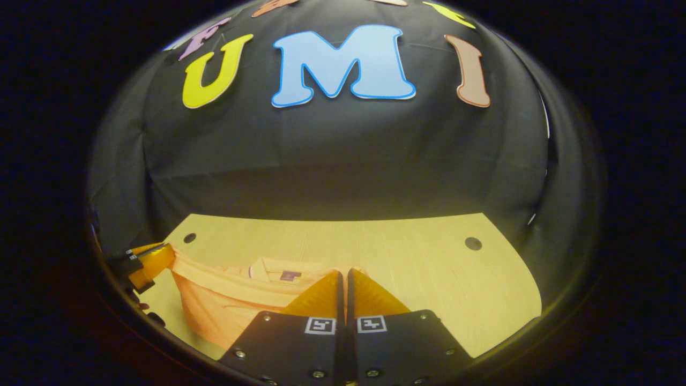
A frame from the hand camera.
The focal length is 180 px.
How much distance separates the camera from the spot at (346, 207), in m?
0.467 metres
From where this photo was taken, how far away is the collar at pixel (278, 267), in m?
0.313 metres
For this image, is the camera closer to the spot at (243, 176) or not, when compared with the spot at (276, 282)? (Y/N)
N
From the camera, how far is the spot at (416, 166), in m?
0.407 metres
